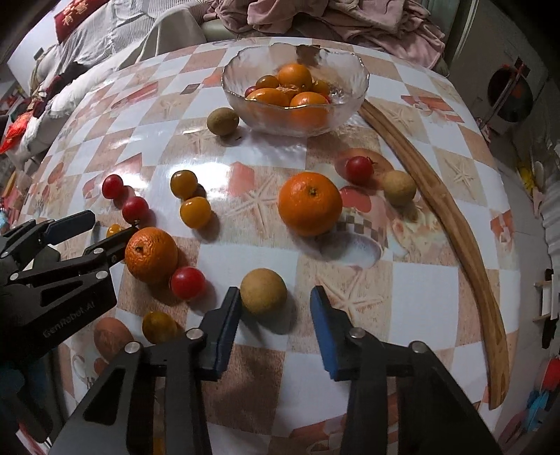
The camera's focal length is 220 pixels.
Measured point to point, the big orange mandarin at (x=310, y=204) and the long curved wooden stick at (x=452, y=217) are 12 cm apart.
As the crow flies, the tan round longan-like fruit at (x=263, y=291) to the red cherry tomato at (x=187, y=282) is 4 cm.
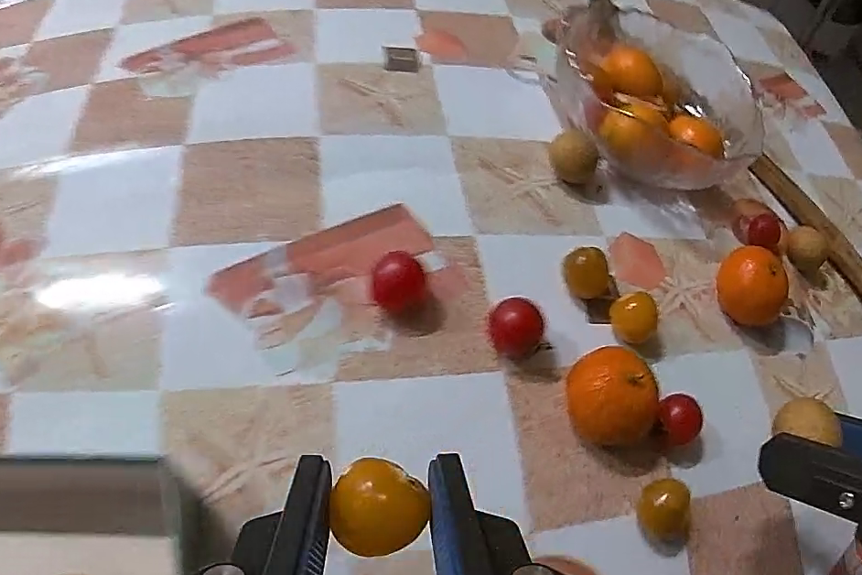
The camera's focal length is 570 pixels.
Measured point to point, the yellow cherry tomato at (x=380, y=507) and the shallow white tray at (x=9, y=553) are 15 cm apart.
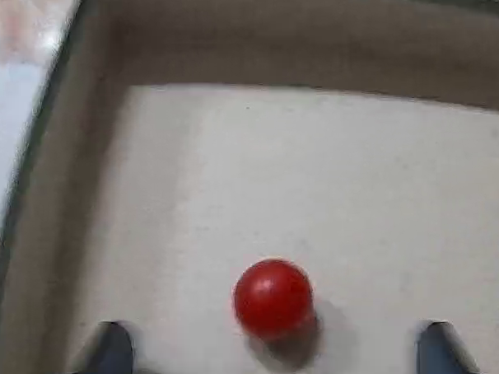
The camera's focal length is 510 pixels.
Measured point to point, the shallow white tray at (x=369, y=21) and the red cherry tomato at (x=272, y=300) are 9 cm apart.
